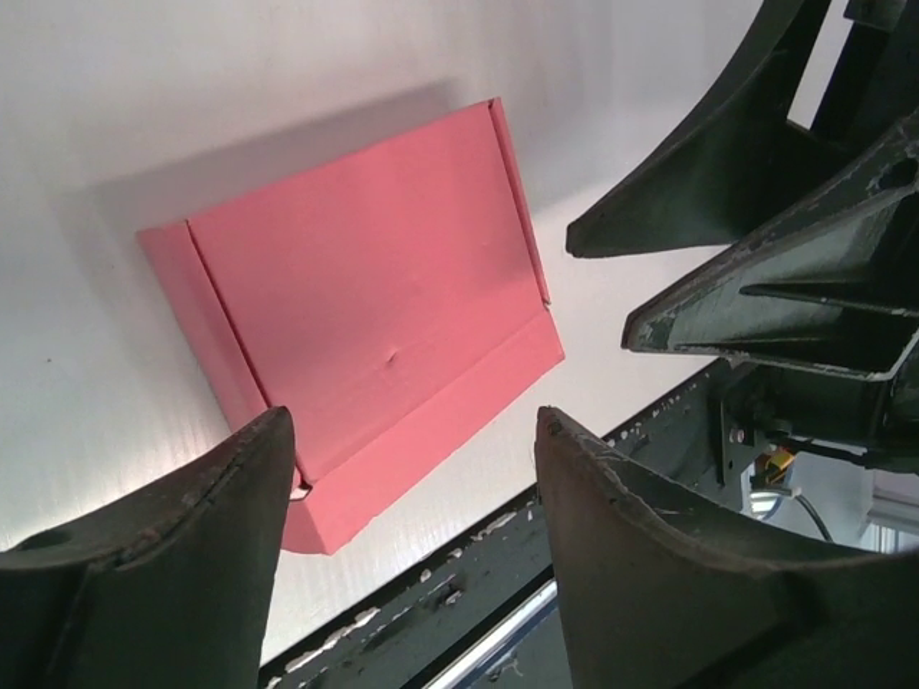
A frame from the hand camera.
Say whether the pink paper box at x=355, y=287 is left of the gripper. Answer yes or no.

yes

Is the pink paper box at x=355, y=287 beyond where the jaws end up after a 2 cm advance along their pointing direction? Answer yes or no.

yes

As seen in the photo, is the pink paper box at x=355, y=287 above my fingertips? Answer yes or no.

yes

